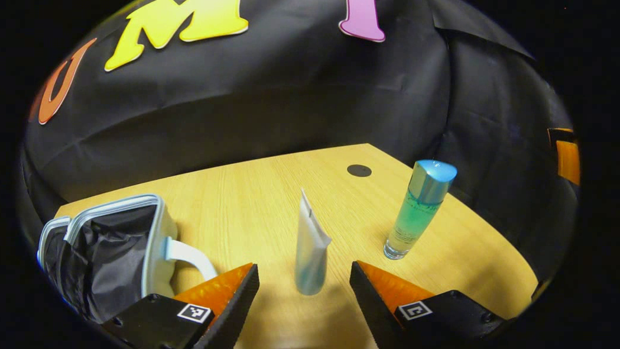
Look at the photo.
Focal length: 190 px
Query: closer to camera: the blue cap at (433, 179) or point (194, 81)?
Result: The blue cap at (433, 179)
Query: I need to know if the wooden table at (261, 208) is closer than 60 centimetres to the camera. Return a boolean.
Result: True
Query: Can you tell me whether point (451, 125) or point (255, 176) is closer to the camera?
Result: Point (255, 176)
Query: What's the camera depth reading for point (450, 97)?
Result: 43.6 centimetres
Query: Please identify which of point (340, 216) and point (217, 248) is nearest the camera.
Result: Point (217, 248)
